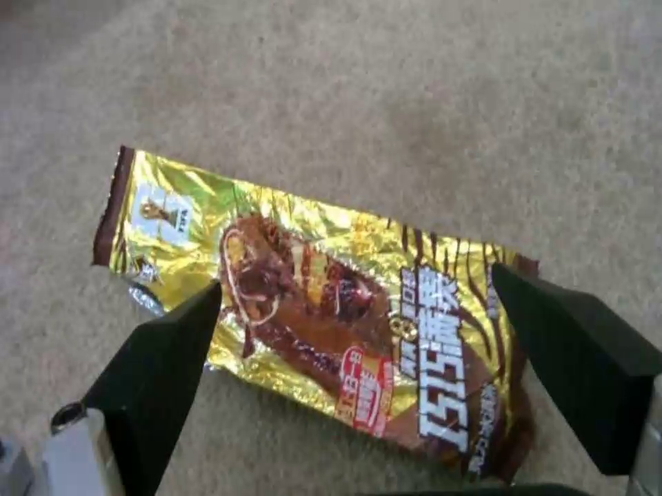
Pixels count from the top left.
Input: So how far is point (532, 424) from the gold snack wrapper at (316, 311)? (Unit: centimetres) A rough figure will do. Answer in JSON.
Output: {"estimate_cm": 9}
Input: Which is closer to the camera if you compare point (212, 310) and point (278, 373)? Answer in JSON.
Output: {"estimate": "point (212, 310)"}
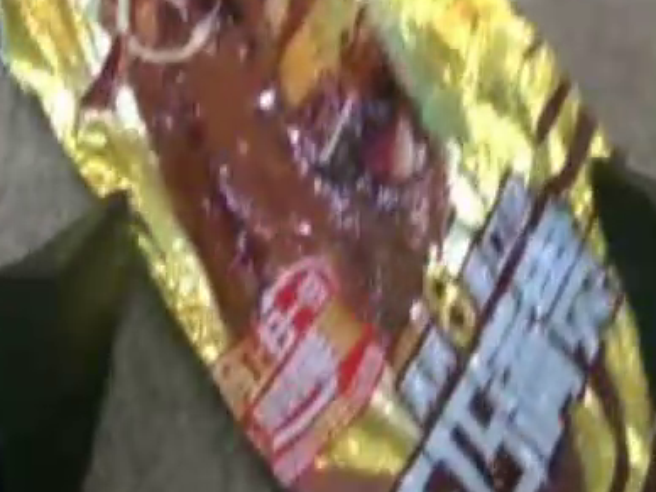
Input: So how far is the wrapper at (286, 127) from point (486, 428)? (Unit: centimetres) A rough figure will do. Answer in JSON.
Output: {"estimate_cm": 4}
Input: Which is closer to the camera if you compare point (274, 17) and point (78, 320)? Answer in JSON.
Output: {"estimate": "point (78, 320)"}
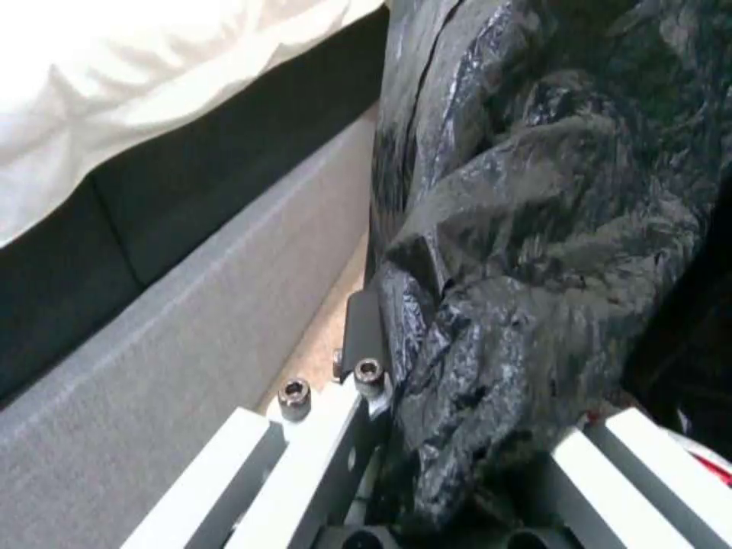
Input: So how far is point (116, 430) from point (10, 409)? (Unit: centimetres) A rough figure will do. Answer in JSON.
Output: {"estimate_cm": 8}
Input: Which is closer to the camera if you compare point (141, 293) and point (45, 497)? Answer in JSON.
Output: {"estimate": "point (45, 497)"}
